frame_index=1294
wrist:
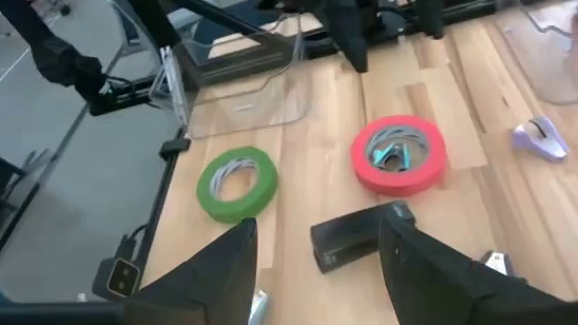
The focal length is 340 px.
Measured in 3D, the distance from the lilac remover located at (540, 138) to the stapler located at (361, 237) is 0.25 metres.
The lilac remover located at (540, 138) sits 0.40 metres from the camera.
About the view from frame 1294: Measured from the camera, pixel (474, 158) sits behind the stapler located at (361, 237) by 0.06 metres.
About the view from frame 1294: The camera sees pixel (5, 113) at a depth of 3.17 metres.
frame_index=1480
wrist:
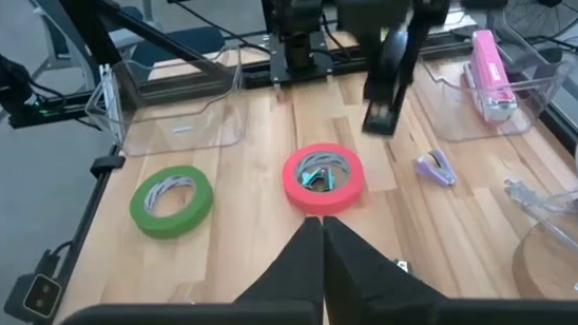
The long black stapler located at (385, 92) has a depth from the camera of 0.33 metres.
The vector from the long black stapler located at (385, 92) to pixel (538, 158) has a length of 0.32 metres.
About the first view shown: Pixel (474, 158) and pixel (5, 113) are 4.00 metres apart.
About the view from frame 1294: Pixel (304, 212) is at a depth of 0.46 metres.
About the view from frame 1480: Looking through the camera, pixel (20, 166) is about 2.05 metres away.
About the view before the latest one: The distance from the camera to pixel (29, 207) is 2.14 metres.
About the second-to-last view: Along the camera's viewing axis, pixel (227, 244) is 0.08 metres out.
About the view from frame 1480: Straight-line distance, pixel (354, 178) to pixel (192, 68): 0.42 metres.
